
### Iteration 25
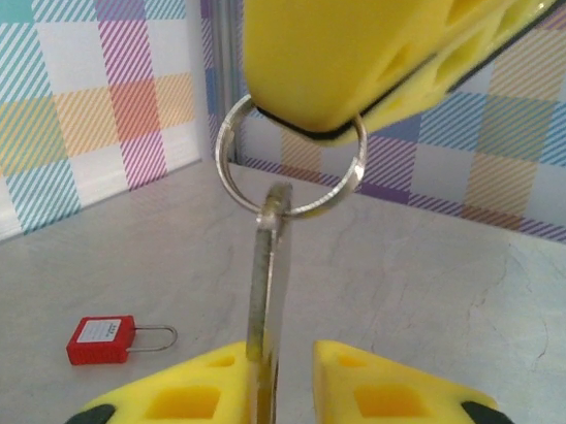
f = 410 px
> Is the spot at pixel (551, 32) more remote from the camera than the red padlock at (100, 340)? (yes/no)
Yes
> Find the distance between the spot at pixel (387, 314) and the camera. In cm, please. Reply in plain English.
Maybe 39.7cm.
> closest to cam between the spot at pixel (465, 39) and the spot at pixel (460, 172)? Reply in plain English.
Should be the spot at pixel (465, 39).
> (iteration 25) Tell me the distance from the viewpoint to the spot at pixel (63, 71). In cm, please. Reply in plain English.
I'd say 53.8cm.
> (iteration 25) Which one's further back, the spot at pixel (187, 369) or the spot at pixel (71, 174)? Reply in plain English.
It's the spot at pixel (71, 174).

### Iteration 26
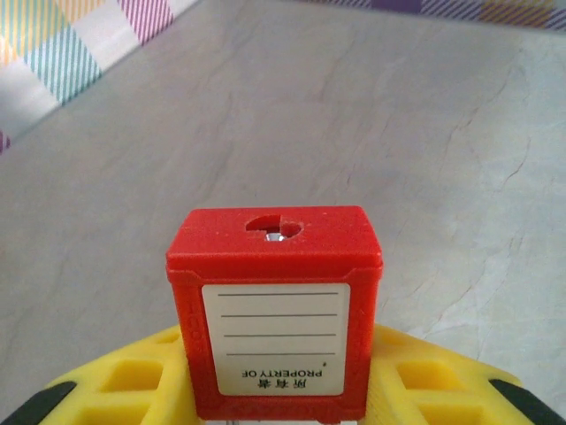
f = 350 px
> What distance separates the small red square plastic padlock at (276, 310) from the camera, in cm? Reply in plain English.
That's 6.4cm.
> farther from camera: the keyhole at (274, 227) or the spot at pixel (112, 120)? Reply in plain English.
The spot at pixel (112, 120), it's more distant.

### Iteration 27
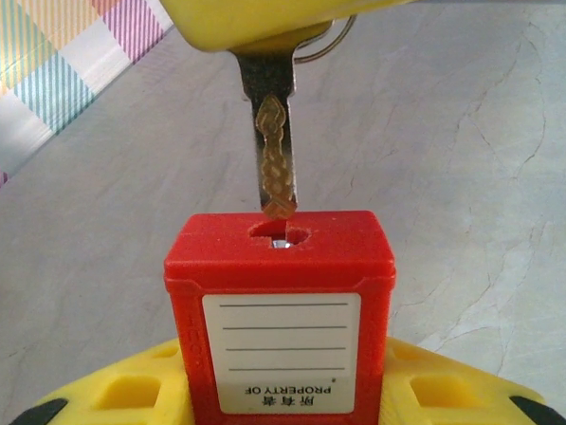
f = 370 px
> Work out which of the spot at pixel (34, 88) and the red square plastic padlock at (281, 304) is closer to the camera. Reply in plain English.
The red square plastic padlock at (281, 304) is closest.
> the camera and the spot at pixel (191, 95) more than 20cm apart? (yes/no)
Yes
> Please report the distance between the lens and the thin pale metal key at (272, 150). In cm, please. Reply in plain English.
The thin pale metal key at (272, 150) sits about 6.8cm away.
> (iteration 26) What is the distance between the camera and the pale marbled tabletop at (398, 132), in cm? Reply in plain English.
Close to 36.6cm.
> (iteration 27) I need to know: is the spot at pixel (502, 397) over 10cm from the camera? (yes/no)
No
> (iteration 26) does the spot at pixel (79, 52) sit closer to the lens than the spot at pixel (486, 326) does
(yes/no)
No
